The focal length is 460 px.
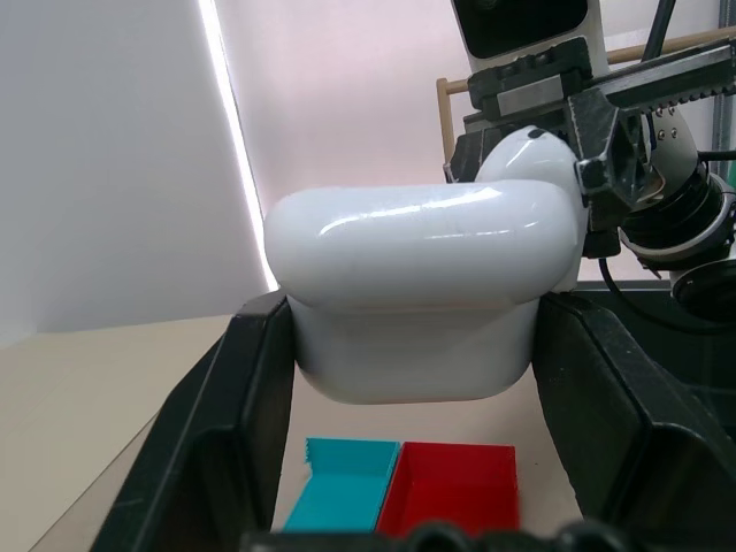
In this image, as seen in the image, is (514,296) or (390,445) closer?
(514,296)

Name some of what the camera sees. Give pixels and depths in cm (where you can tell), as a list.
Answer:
- blue tray (338, 499)
- case (421, 288): 7.2 cm

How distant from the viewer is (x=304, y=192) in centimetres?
7.6

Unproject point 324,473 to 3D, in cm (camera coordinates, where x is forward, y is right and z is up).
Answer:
(32.2, -3.0, -13.8)

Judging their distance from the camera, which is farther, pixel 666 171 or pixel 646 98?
pixel 666 171

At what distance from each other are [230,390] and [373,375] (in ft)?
0.108

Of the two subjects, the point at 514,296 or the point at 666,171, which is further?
the point at 666,171

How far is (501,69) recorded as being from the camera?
14.2 cm

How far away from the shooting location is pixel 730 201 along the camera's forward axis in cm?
26.3

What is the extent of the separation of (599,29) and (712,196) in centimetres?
17.3

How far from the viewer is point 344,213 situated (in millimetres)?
72

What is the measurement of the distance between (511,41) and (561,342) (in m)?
0.113

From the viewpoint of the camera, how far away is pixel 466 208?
0.070m

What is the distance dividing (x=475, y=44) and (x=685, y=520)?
5.76 inches

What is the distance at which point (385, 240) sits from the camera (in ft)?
0.228

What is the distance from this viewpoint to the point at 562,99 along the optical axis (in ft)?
0.416

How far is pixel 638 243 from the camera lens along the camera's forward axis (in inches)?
11.27

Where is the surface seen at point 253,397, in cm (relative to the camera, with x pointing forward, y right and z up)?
(6.7, -1.7, -1.7)
